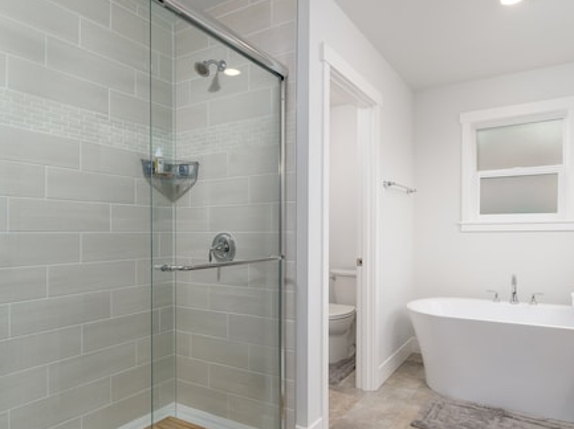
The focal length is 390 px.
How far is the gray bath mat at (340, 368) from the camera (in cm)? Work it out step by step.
Edge pixels: (353, 355), (329, 385)
Actual size ≈ 31.0 cm
Size in the image = √((353 - 329)² + (385 - 355)²) = 38 px
Depth = focal length · actual size / size in the image = 390 · 31.0 / 38 = 318.2 cm
